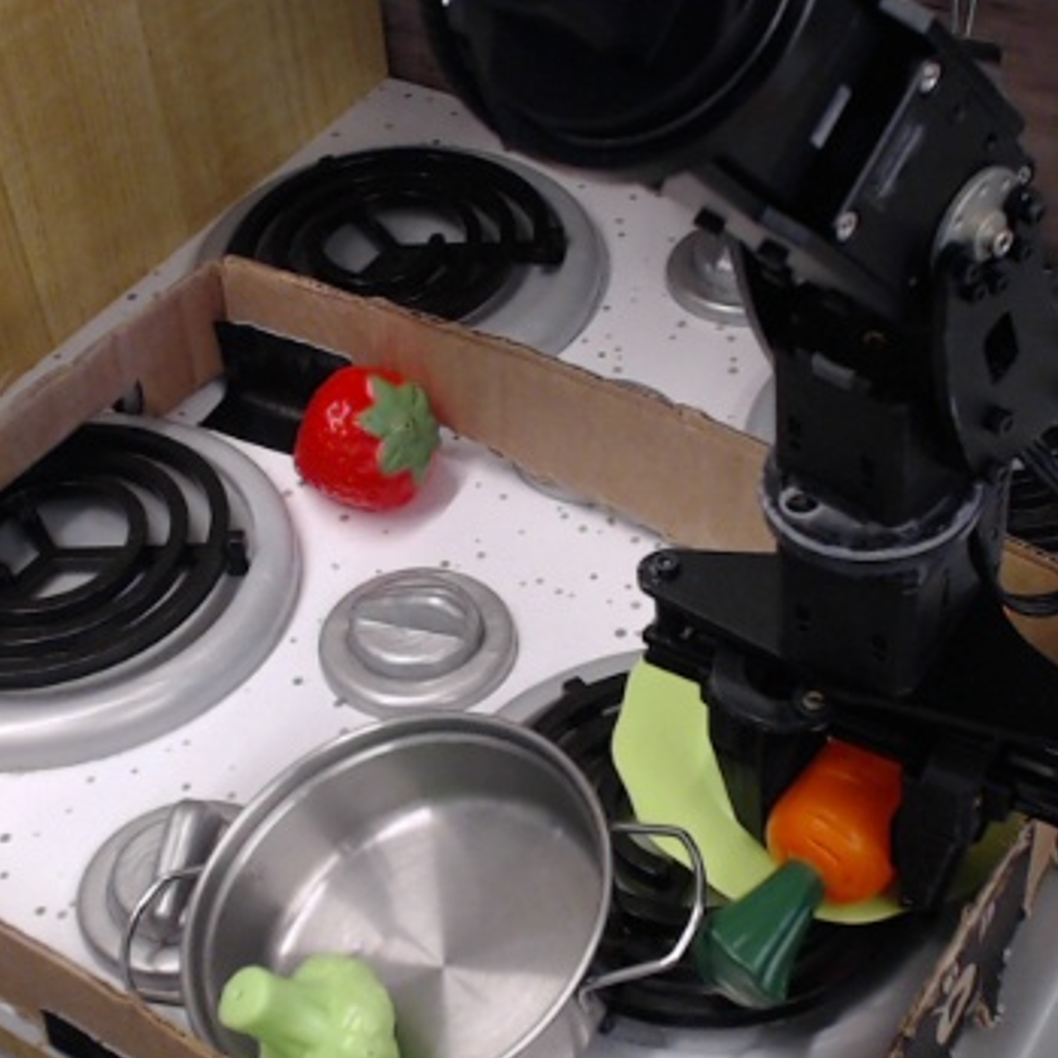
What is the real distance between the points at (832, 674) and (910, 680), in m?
0.017
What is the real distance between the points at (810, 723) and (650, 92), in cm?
20.0
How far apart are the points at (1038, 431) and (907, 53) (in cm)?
9.2
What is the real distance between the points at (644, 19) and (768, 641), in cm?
18.3
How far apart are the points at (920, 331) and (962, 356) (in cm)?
2.4
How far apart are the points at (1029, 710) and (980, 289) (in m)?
0.102
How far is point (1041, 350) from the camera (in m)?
0.304
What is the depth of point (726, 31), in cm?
20.5
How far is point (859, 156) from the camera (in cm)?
24.7
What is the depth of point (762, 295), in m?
0.312
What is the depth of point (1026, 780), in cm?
36.1
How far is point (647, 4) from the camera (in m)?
0.203
